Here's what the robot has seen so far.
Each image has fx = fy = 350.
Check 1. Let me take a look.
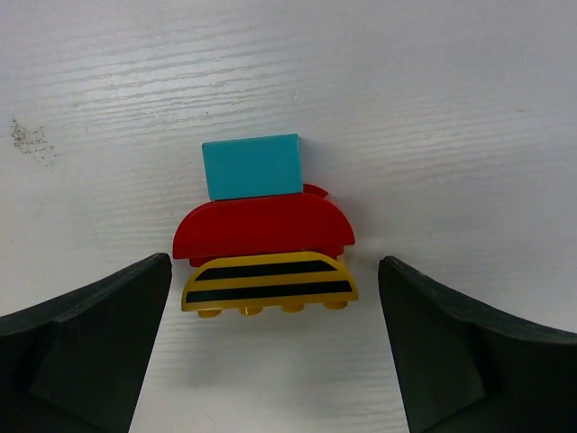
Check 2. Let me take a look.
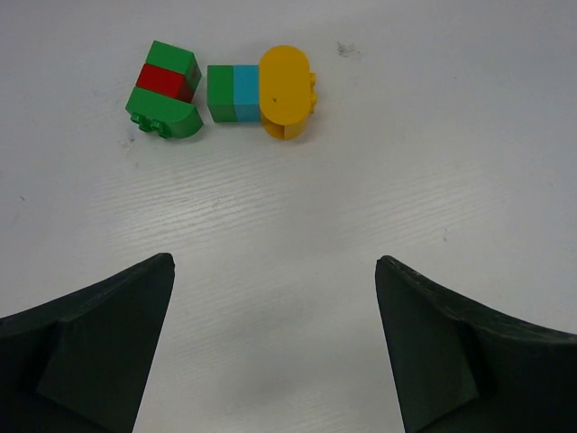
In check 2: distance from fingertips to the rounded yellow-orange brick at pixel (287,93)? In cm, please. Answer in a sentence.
The fingertips are 15.4 centimetres from the rounded yellow-orange brick at pixel (287,93).
